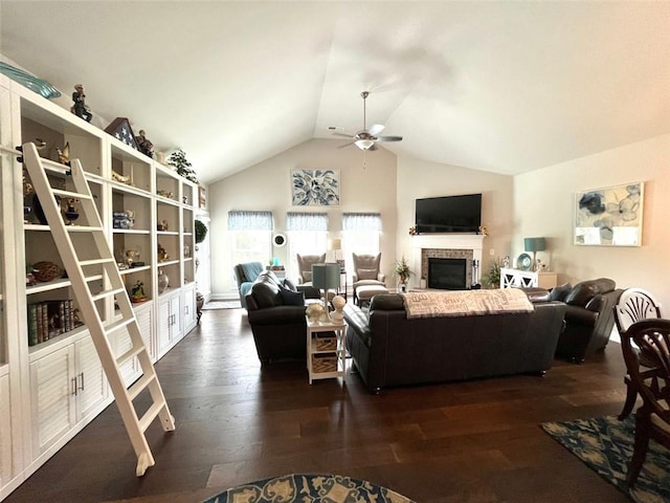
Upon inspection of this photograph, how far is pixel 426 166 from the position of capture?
7.09 meters

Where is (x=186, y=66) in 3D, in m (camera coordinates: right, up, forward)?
(-1.43, 1.79, 2.80)

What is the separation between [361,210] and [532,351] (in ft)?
17.0

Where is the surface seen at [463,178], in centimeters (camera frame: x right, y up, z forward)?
(296, 168, 669)

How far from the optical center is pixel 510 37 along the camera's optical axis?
301 cm

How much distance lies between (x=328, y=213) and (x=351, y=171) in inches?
48.0

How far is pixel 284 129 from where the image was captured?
18.4 feet

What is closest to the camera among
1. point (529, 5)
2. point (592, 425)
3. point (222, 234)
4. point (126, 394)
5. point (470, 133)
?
point (126, 394)

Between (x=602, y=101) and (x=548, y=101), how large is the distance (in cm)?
55

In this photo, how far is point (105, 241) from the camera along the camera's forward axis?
2.05 m

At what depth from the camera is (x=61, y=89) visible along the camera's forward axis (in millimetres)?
2488

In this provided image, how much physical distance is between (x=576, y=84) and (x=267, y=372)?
15.6 feet

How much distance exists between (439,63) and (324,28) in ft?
5.32

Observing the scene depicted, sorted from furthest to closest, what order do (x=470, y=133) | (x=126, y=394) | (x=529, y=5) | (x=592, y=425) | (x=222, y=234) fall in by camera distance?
(x=222, y=234) > (x=470, y=133) > (x=529, y=5) > (x=592, y=425) > (x=126, y=394)

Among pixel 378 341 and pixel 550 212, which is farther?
pixel 550 212

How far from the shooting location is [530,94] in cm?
373

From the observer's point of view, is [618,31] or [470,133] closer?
[618,31]

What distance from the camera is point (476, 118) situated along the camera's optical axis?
4.69 meters

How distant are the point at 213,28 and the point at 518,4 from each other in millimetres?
2762

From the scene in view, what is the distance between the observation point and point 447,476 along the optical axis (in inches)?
67.5

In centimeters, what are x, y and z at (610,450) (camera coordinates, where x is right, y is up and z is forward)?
(180, -130, 189)

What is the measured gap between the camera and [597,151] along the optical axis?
4.38 metres
